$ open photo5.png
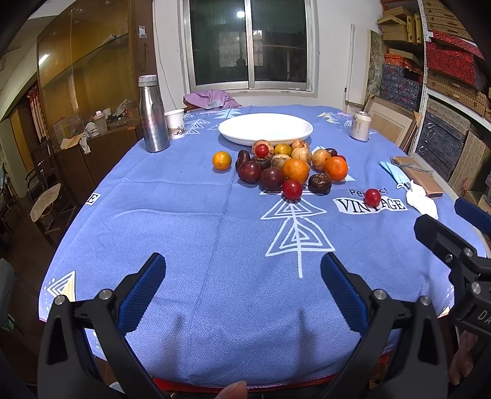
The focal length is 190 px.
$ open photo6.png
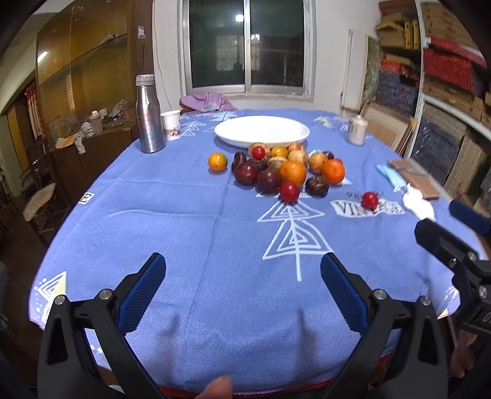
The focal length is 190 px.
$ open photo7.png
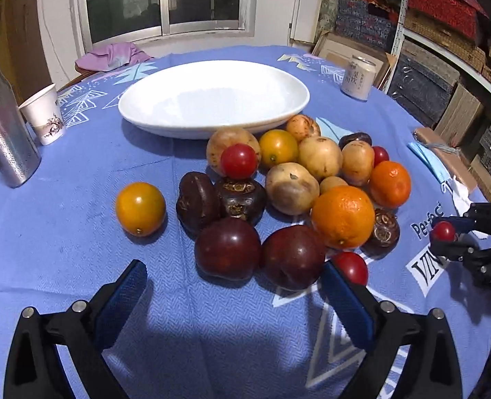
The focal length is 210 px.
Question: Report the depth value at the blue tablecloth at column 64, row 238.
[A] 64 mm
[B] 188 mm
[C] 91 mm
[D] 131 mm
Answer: D

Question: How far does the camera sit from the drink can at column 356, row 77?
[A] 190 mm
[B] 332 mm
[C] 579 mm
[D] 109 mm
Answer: B

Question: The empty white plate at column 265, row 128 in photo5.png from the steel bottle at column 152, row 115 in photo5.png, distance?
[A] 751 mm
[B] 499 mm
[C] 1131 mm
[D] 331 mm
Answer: D

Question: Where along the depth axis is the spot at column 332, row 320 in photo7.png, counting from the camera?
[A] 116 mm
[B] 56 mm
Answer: A

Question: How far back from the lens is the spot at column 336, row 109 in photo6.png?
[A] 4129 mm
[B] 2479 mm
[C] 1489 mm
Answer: C

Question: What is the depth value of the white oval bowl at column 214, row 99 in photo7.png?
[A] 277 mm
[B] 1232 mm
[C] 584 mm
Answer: A

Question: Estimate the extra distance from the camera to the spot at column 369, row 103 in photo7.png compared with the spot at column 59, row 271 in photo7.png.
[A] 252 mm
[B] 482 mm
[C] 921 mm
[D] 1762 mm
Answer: A

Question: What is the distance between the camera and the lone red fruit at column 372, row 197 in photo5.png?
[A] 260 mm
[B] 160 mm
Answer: A

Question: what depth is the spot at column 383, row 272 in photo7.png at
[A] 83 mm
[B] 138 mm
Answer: B

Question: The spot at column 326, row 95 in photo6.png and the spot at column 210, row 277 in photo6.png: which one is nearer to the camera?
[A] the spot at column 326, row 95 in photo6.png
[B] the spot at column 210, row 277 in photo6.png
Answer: B

